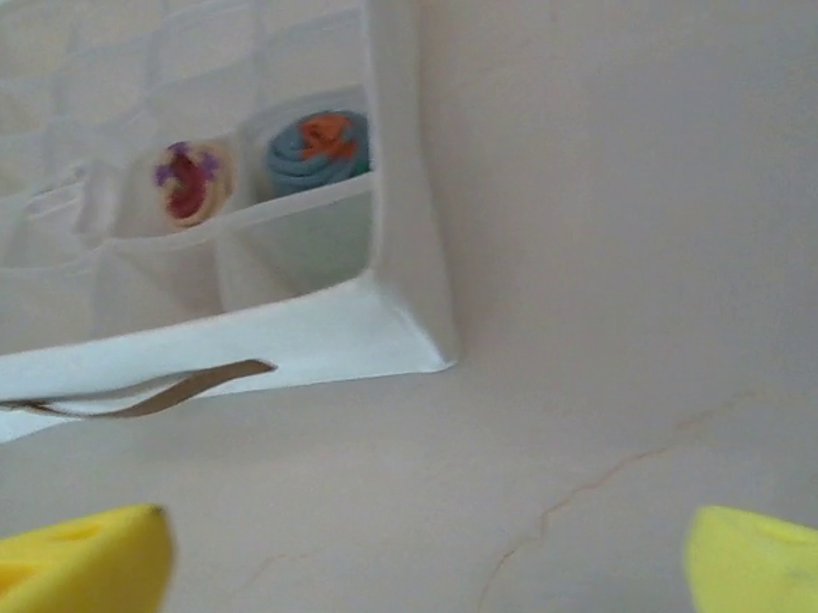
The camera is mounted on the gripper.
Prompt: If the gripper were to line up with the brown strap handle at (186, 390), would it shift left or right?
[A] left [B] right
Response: [A]

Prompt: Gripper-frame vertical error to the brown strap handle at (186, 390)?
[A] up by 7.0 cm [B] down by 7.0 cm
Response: [B]

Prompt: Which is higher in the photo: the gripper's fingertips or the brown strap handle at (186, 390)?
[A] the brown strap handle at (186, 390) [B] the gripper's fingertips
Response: [A]

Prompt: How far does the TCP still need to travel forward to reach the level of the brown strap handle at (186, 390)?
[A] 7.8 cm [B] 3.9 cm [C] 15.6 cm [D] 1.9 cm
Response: [C]

